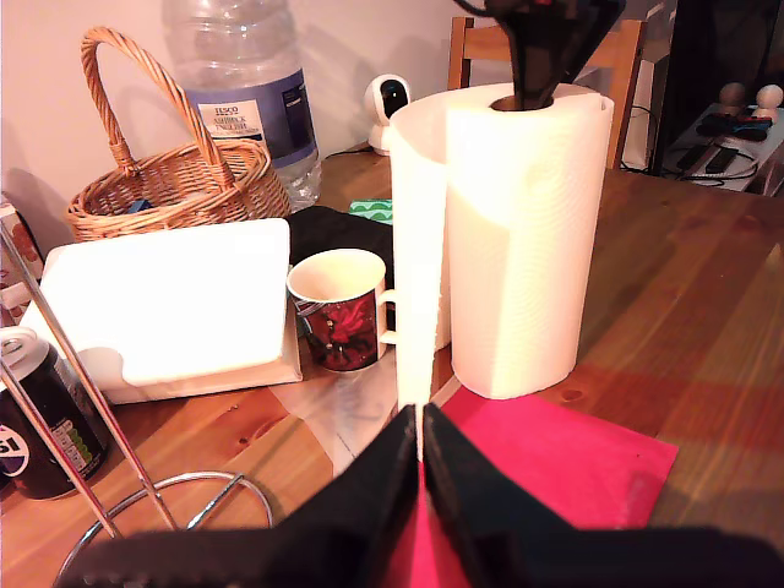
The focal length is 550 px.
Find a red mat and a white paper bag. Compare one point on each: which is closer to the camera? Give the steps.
Red mat: at (551, 453), depth ≈ 37.9 cm
White paper bag: at (185, 306), depth ≈ 44.6 cm
Compare the depths: 37.9 < 44.6
Closer: red mat
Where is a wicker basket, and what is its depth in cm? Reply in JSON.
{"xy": [173, 170], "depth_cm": 66.0}
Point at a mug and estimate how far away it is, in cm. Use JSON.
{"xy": [339, 306], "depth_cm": 42.9}
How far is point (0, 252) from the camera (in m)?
0.535
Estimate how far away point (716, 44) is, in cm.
176.3
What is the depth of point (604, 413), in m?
0.409
